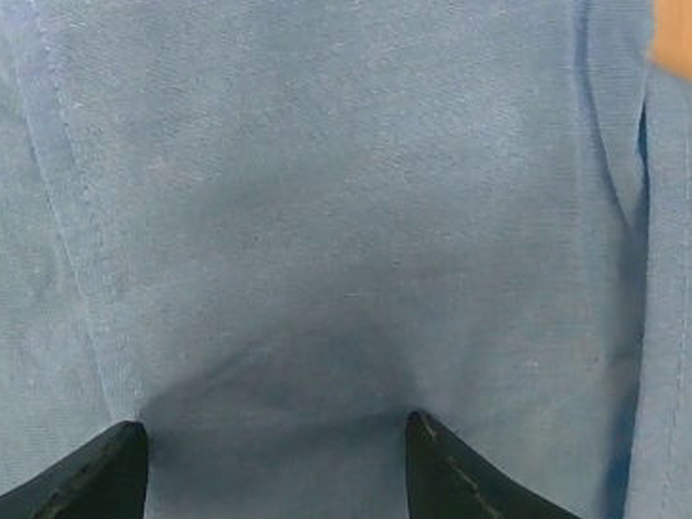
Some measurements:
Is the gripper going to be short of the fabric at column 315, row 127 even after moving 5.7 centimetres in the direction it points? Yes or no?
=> No.
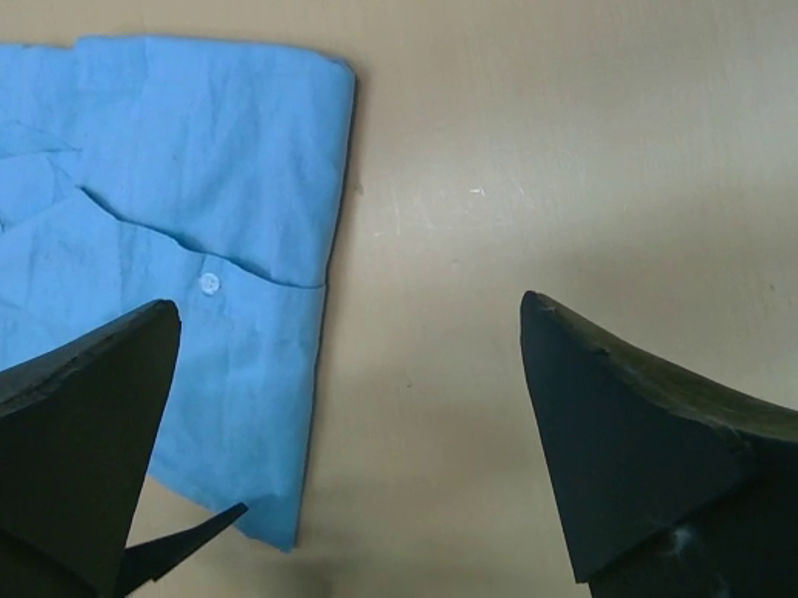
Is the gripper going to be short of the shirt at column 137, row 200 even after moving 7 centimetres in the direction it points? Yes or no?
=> Yes.
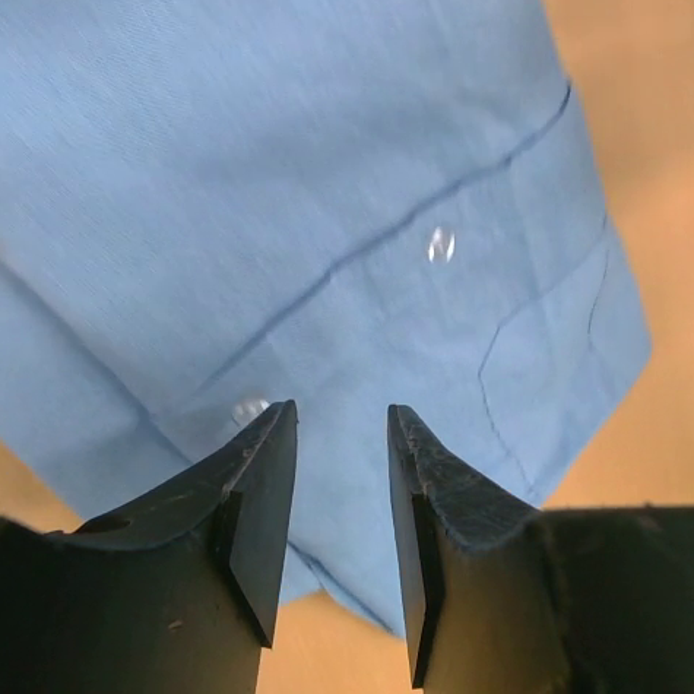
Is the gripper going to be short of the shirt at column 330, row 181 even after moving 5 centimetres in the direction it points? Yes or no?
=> Yes.
